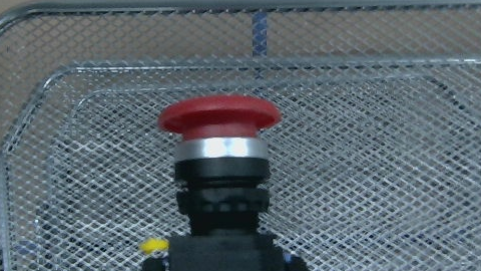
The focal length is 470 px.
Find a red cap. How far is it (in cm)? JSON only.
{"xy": [211, 116], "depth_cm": 16.3}
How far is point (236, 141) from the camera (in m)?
0.162
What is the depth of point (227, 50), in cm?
32.4
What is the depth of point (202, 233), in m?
0.155
